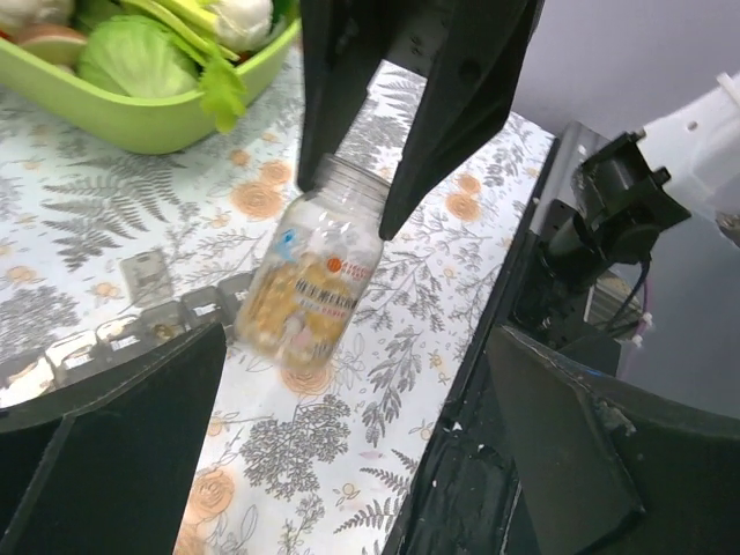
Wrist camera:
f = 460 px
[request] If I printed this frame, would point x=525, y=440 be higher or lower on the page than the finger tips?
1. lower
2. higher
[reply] 1. lower
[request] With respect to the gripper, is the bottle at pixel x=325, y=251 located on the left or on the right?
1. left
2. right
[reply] 1. left
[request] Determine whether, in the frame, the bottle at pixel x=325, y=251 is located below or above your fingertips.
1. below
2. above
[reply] 2. above
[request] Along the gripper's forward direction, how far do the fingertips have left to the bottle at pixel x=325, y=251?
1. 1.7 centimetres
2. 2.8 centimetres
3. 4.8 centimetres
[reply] 3. 4.8 centimetres
